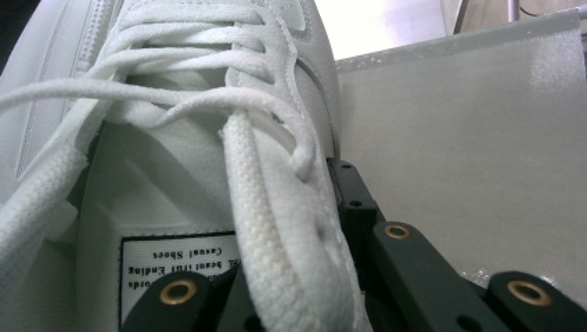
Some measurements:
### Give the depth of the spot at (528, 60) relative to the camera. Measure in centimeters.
Around 23.3cm.

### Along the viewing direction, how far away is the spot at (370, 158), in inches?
Estimated at 9.6in.

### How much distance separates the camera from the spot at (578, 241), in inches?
I'd say 5.6in.

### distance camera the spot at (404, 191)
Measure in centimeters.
I'd say 20.5cm.

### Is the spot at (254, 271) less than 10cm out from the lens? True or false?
true

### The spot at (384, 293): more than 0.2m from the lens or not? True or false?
false

